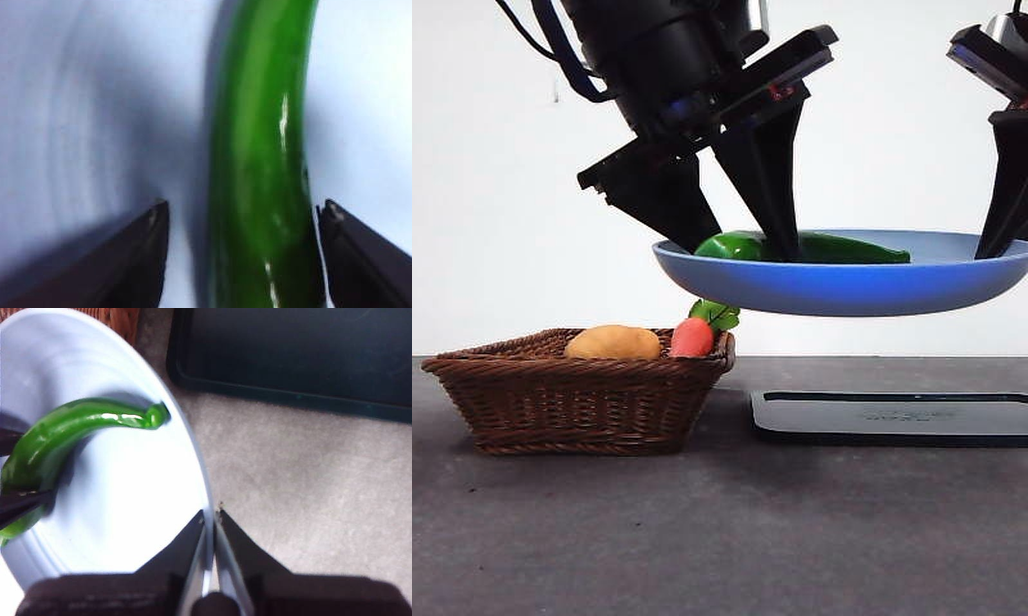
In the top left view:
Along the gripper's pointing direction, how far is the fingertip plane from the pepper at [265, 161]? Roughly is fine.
0.01 m.
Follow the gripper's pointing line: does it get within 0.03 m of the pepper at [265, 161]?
Yes.
